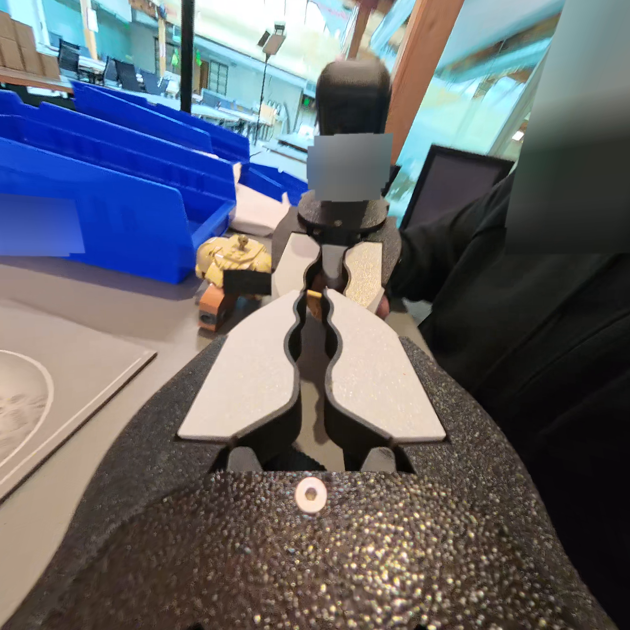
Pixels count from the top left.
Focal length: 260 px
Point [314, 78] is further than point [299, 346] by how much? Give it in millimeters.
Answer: 4770 millimetres more distance.
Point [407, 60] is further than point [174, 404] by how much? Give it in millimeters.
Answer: 1207 millimetres more distance.
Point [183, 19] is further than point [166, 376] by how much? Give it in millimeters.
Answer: 848 millimetres more distance.
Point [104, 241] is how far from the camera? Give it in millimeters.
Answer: It's 254 millimetres away.
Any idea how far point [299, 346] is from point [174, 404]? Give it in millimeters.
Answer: Straight line: 51 millimetres.
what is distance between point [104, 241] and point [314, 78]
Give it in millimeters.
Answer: approx 6314 millimetres
